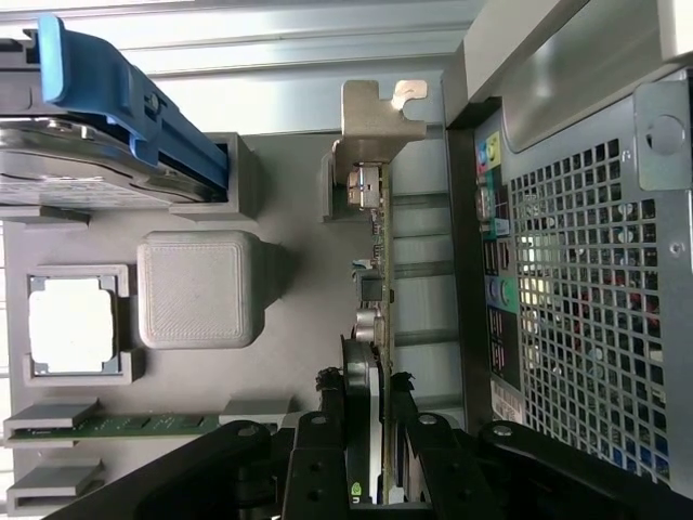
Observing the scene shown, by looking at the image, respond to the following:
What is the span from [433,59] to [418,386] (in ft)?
0.627

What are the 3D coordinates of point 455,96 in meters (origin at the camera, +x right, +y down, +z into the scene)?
(0.055, -0.084, 0.212)

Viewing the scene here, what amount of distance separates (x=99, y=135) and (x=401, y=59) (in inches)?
7.52

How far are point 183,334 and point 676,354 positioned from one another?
12.1 cm

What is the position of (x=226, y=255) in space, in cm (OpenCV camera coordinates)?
(-2.8, -0.2, 10.1)

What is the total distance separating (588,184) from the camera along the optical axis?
136 mm

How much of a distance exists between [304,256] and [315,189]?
38mm

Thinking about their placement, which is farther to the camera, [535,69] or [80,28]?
[80,28]

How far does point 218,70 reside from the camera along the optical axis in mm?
245

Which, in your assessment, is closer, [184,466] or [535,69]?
[184,466]

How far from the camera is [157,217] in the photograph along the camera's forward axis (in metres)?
0.238

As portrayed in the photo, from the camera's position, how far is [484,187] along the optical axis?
0.220 metres

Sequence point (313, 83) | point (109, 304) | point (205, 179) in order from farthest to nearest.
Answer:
point (313, 83) > point (109, 304) > point (205, 179)

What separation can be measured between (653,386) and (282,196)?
18.8 centimetres

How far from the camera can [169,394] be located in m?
0.243

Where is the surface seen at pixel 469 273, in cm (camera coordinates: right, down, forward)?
(6.8, 0.5, 23.4)

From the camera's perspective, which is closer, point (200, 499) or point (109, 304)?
point (200, 499)

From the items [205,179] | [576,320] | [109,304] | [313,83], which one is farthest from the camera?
[313,83]

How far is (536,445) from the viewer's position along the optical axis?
9.7cm

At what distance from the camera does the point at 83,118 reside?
0.311 ft

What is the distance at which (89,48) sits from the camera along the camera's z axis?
0.086 m

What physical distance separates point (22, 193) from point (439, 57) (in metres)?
0.218

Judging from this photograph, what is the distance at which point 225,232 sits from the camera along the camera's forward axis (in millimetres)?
103
